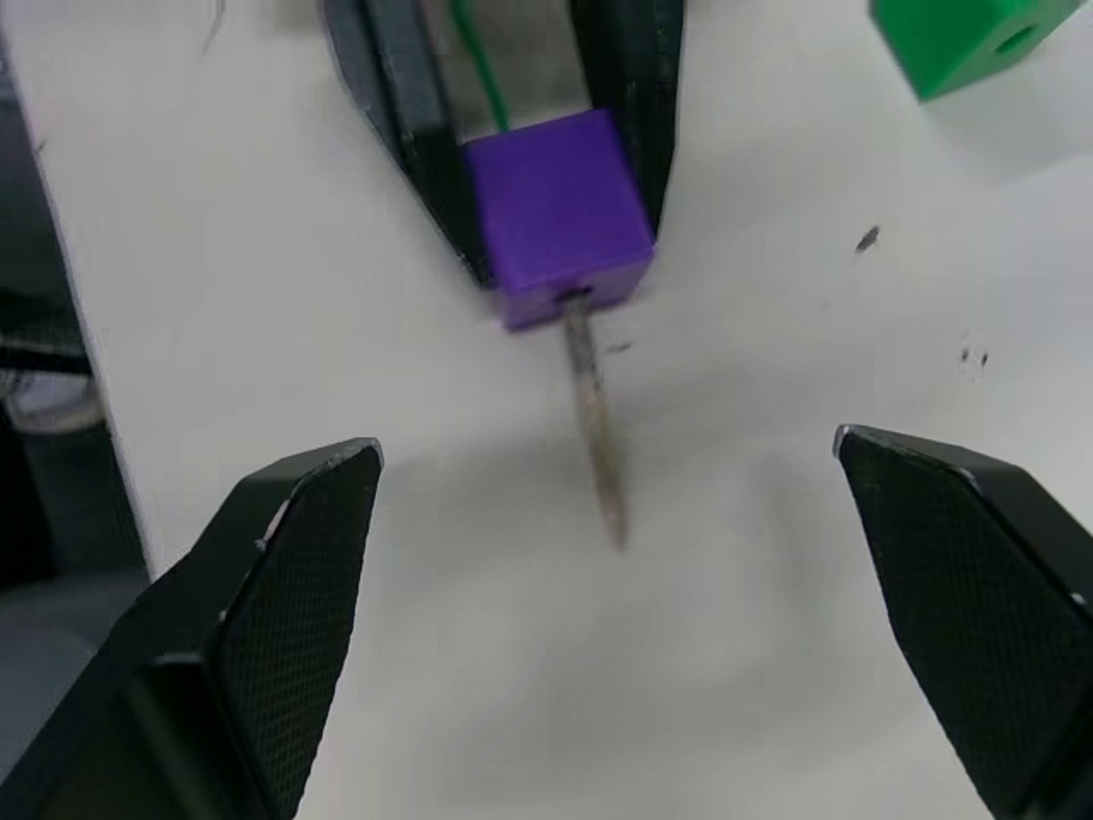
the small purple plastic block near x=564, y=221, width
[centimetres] Around 2.8 cm, I'd say.
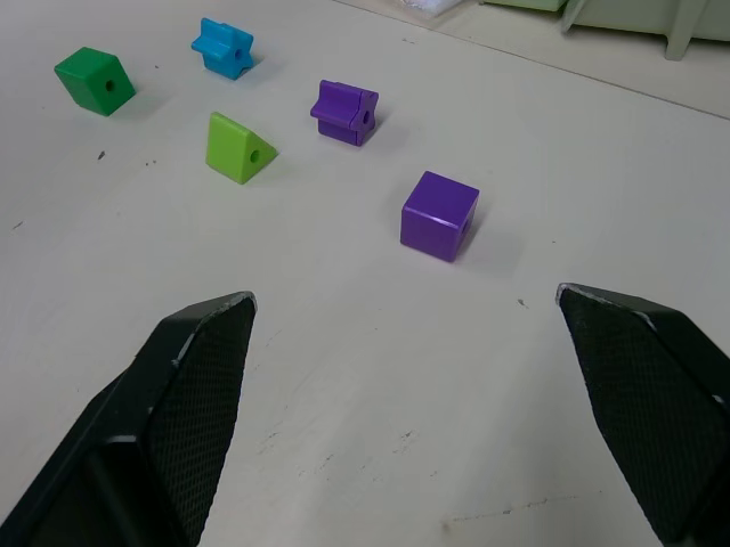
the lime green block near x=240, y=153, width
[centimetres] Around 3.5 cm, I'd say.
